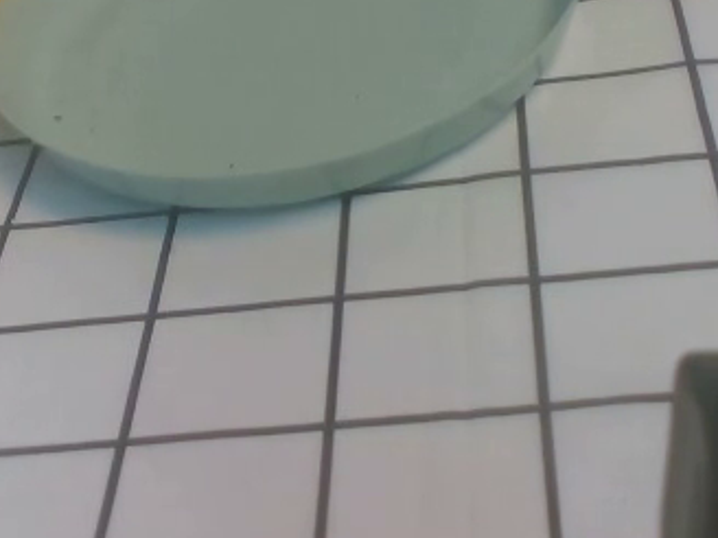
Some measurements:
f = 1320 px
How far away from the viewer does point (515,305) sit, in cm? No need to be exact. 33 centimetres
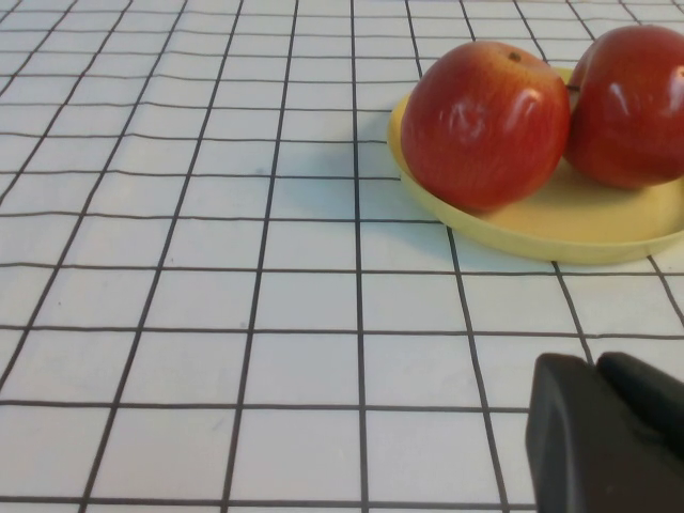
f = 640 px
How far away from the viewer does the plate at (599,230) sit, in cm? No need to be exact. 33 centimetres
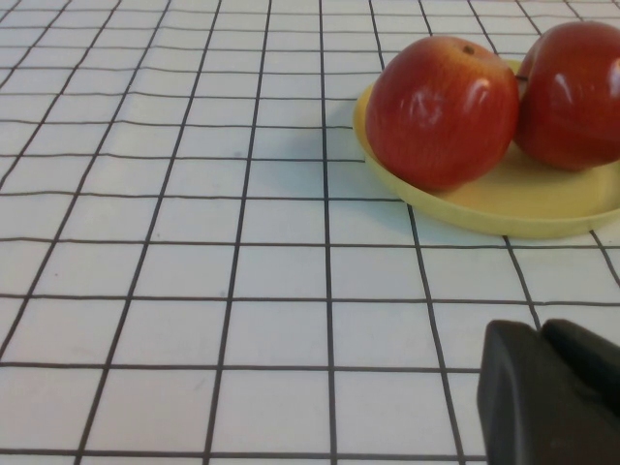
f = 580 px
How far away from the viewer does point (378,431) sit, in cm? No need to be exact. 23 centimetres
